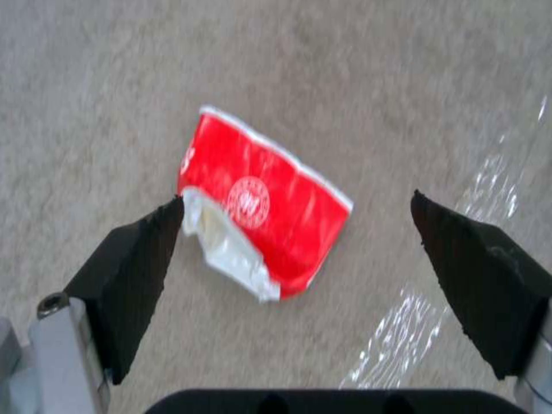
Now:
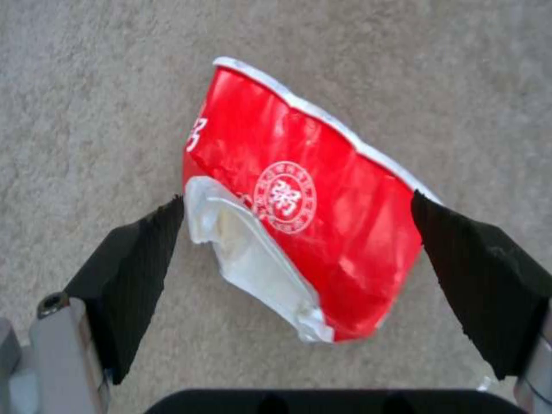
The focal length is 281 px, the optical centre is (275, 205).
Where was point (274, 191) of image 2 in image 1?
[241, 198]
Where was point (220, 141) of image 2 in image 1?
[204, 164]
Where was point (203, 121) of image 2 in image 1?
[192, 150]
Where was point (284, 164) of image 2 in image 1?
[249, 179]
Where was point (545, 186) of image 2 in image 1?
[425, 192]
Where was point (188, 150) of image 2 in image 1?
[181, 171]
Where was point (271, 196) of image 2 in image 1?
[239, 202]
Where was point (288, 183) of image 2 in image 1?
[251, 192]
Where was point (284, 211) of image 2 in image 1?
[248, 212]
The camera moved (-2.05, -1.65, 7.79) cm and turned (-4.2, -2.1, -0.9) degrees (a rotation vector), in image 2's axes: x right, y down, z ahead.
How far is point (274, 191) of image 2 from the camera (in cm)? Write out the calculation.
In image 1: (241, 198)
Lens distortion: small
With the camera's turn undone = (241, 198) rotated by (4.2, 2.1, 0.9) degrees = (252, 177)
Shift in x = 252 - 274 = -22 px
Pixels from centre = 252 - 275 = -23 px
Depth = (focal length · move right - pixels from centre · move ahead) / shift = (281 · (-2.05) - (-23) · 7.79) / (-22) = (-576.05 - (-179.17)) / (-22) = -396.88 / (-22) = 18.0 cm
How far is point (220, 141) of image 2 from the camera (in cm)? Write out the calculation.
In image 1: (204, 164)
Lens distortion: small, but non-square pixels can throw off triangulation
Depth ≈ 17.7 cm
